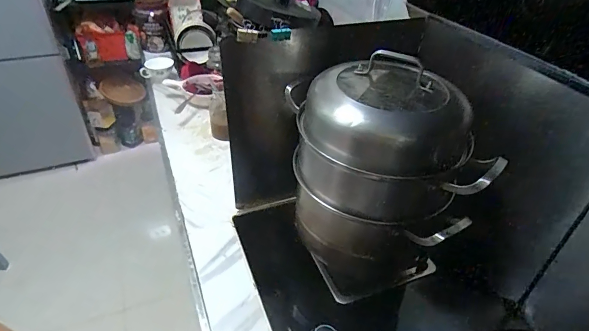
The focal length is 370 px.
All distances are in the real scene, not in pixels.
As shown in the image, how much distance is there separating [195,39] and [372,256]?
1090 millimetres

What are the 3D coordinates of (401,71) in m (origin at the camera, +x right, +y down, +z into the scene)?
(0.169, -0.150, 0.589)

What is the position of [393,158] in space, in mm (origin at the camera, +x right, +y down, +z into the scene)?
(130, -9, 484)

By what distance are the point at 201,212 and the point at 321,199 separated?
364mm

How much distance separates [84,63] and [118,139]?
466 millimetres

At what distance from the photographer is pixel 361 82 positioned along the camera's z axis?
558 millimetres

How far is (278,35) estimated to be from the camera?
63.8cm

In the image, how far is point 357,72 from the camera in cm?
56.2

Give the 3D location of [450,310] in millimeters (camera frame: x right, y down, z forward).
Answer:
(315, 293, 749)

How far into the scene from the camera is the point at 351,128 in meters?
0.484

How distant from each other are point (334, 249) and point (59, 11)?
2096 mm

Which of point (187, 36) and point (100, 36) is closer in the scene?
point (187, 36)

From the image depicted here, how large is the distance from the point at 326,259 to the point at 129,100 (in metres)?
1.962

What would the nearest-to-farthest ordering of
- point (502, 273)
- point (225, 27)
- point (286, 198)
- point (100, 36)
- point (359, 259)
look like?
point (359, 259), point (502, 273), point (286, 198), point (225, 27), point (100, 36)

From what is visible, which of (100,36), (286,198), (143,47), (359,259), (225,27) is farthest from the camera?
(100,36)

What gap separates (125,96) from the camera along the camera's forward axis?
7.277 ft

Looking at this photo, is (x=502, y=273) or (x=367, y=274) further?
(x=502, y=273)

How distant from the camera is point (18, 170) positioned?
2082 millimetres

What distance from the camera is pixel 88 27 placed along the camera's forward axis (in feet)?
6.766

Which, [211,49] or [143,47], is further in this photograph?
[143,47]

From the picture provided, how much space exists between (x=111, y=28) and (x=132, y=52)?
0.165 meters

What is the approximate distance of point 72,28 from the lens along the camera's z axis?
6.762ft

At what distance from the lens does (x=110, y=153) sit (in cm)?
226.1
